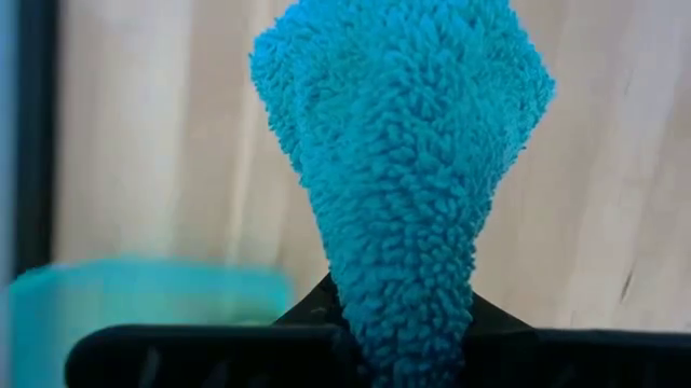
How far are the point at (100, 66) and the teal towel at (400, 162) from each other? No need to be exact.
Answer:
Around 12 inches, point to point.
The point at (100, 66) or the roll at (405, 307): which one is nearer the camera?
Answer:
That's the roll at (405, 307).
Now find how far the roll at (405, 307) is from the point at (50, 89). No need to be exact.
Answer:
Looks like 14 inches.
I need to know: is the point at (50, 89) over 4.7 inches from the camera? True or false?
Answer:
true
